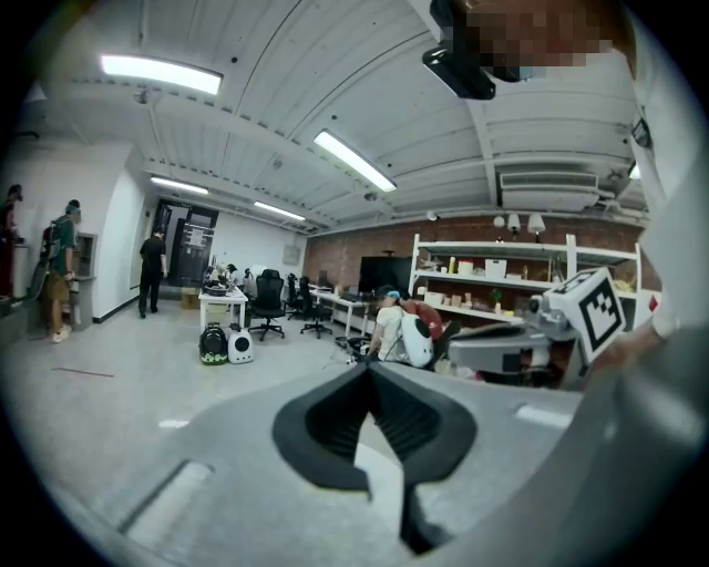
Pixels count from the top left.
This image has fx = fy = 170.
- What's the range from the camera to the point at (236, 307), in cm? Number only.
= 346.0
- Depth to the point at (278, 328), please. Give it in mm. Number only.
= 2889
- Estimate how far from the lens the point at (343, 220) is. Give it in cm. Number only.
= 450.2
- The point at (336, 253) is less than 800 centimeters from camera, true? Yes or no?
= yes
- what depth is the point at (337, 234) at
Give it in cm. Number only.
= 457.1
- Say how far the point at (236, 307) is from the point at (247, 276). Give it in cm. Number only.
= 80.5
